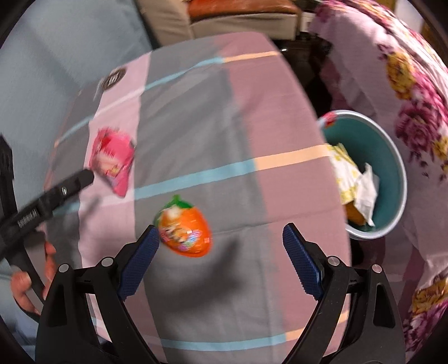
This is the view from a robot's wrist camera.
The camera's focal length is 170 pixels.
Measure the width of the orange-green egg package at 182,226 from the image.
6.5 cm

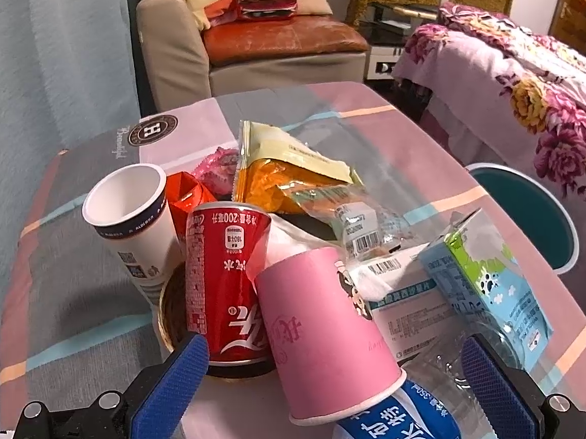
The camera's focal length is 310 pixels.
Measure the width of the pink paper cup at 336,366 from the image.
5.6 cm

